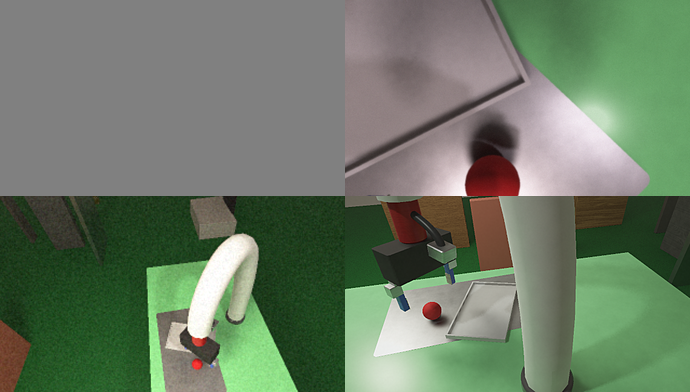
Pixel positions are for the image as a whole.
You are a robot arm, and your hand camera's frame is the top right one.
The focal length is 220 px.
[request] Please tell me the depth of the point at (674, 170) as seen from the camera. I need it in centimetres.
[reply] 21.5 cm
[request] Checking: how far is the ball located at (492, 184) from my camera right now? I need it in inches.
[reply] 5.9 in
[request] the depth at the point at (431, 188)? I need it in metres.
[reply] 0.187 m
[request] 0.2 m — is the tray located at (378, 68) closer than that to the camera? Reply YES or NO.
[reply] YES
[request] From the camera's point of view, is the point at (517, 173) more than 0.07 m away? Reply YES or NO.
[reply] YES
